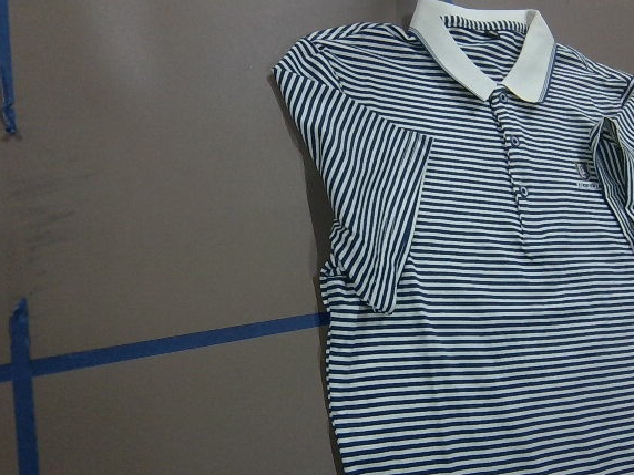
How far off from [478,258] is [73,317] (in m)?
0.314

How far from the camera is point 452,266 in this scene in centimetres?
42.9

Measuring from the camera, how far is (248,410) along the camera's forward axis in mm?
338

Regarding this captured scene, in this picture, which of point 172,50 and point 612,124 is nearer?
point 172,50

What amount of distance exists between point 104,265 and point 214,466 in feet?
0.474

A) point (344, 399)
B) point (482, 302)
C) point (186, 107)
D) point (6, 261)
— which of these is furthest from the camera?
point (482, 302)

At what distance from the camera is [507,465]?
393 millimetres

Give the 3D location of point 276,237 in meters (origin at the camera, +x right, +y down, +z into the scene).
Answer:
(-0.030, 0.000, 0.382)

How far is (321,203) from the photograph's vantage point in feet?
1.332

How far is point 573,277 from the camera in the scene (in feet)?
1.561

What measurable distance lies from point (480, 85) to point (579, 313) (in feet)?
0.771

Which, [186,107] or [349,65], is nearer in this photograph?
[186,107]

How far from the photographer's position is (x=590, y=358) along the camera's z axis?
1.494 ft

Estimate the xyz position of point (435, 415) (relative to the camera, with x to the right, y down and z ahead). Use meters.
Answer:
(0.089, 0.134, 0.383)

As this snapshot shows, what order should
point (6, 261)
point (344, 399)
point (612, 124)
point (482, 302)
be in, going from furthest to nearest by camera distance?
point (612, 124) > point (482, 302) > point (344, 399) > point (6, 261)

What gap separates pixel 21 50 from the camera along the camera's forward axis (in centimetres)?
35.4

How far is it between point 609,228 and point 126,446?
0.478m

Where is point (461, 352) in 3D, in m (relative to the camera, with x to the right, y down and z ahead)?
(0.115, 0.092, 0.408)

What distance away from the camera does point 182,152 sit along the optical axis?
0.375 m

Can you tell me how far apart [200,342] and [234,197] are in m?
0.107

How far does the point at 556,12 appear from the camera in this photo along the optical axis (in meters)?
0.598

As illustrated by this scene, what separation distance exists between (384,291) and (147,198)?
7.19 inches

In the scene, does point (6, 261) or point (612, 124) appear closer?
point (6, 261)
